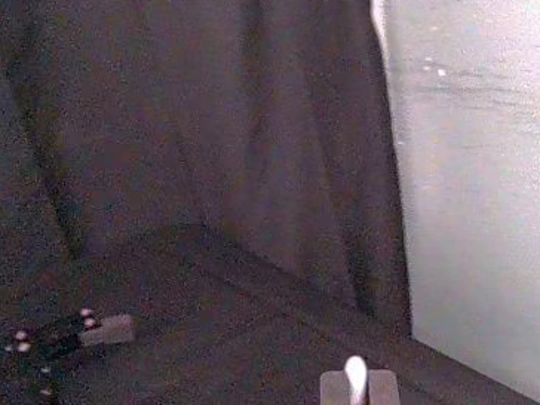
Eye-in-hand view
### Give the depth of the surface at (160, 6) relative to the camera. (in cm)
The camera is 77.5 centimetres from the surface at (160, 6).

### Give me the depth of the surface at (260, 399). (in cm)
Roughly 50.6 centimetres from the viewpoint.

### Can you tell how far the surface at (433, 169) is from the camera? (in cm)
It's roughly 84.7 centimetres from the lens.

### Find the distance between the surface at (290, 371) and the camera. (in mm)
Maybe 532 millimetres.

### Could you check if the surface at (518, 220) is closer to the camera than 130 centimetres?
yes

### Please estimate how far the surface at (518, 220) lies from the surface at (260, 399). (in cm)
Best guess: 44.3 centimetres.

